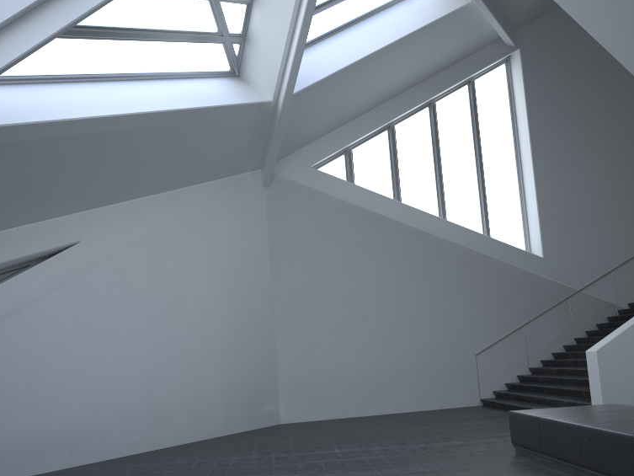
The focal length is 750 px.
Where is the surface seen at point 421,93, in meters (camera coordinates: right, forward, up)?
(2.73, 19.80, 3.79)

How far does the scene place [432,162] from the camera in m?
20.3

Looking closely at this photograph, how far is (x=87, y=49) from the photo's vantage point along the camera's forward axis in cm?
1207

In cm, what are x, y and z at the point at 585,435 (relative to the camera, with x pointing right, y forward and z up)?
(274, 766, -201)

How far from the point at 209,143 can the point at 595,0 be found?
7.41 m

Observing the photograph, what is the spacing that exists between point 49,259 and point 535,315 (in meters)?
12.9

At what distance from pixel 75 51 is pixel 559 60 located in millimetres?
14532

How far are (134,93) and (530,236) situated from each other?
12136mm

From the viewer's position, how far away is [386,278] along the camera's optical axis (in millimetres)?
18536

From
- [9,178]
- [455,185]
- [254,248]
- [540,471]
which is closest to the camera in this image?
[540,471]

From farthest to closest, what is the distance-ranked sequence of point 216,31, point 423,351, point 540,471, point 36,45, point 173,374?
point 423,351
point 216,31
point 173,374
point 36,45
point 540,471

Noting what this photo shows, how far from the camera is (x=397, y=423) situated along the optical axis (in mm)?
15396

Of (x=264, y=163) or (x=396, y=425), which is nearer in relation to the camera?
(x=396, y=425)

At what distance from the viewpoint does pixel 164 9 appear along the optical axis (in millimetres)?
13057

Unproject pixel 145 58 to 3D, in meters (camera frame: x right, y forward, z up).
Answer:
(-3.09, 13.44, 3.23)

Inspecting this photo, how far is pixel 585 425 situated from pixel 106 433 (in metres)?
7.80

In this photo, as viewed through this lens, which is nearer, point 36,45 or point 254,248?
point 36,45

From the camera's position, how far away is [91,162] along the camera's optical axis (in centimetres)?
1209

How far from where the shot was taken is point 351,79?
17630 mm

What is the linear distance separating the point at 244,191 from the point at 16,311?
7058 mm

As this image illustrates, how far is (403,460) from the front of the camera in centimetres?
1001

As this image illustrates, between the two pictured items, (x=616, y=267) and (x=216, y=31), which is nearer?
(x=216, y=31)

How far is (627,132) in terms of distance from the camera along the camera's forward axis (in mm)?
21868
